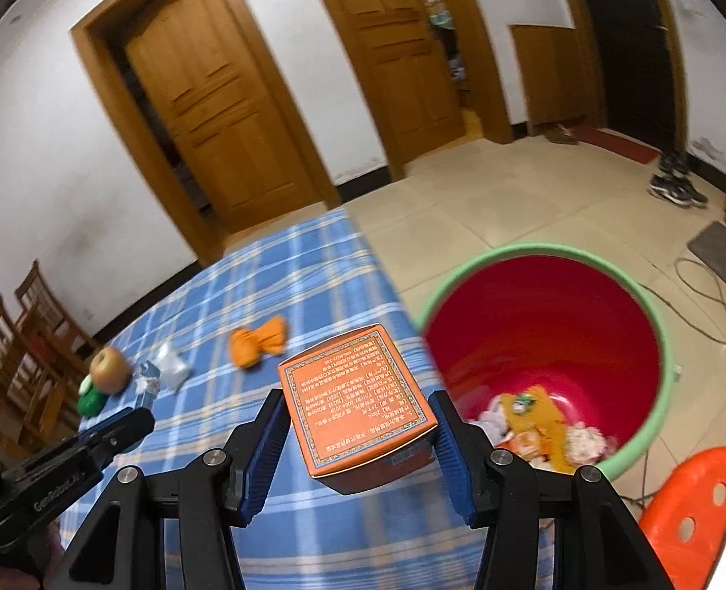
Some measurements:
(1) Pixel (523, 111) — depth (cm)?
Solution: roughly 178.2 centimetres
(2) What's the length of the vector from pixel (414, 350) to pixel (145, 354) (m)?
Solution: roughly 0.407 metres
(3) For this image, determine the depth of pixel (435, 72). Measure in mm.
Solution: roughly 1862 millimetres
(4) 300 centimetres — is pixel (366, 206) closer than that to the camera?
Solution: yes
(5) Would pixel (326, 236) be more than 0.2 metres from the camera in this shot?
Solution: yes
